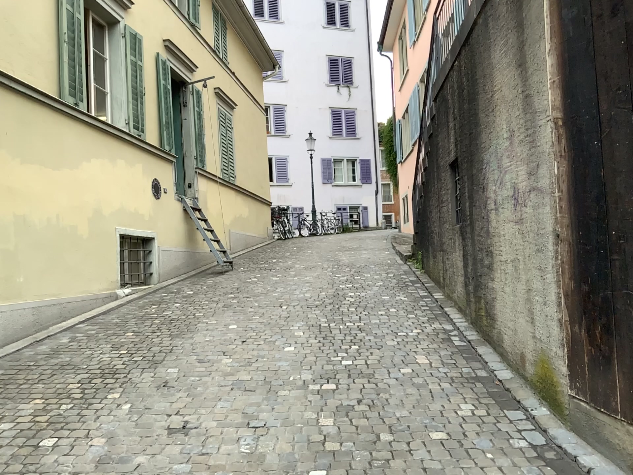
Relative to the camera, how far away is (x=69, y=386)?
4.02 metres

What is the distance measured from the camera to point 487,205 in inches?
177

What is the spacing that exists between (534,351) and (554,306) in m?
0.49

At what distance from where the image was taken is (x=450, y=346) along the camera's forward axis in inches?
189

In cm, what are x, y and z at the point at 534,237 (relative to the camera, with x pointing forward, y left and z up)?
(340, -144, 0)

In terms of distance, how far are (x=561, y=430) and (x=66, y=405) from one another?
10.5 feet

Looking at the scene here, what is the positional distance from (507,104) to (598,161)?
1.35 m

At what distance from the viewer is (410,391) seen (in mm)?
3781

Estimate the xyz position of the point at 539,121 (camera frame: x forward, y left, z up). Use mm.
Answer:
(3262, -1414, 723)

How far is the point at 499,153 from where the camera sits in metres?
4.09

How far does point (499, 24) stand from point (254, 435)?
341cm

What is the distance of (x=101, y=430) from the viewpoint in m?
3.23

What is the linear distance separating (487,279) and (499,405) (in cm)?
136

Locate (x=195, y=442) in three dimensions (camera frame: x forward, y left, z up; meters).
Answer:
(3.06, 0.68, -1.20)

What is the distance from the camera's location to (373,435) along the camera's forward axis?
3121 millimetres

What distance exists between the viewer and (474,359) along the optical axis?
4.46m

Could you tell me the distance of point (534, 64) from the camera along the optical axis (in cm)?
329
